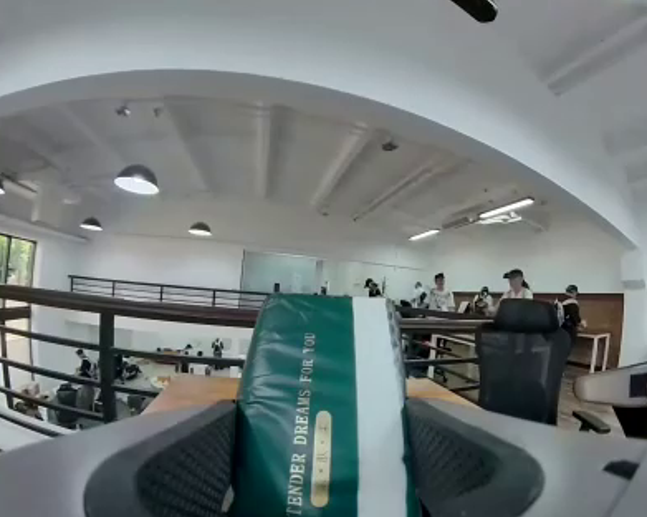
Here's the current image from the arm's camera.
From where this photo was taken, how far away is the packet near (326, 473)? 6 centimeters.
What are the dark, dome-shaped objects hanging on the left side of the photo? Pendant lamps.
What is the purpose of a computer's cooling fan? A cooling fan moves air through the computer to carry heat away from its components.
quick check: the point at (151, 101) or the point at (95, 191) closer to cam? The point at (151, 101).
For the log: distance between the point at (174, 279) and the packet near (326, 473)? 663 centimeters.
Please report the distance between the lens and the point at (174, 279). 558 centimeters.
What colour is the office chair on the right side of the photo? The office chair is black.
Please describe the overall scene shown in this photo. The photo shows a bright indoor space with white walls and a white ceiling, viewed from an upper level with dark railings. A gripper is positioned around a packaged item in the foreground, while several people and an office chair are visible in the background. Lamps hang from the ceiling, and a lower floor can be seen beyond the railing.
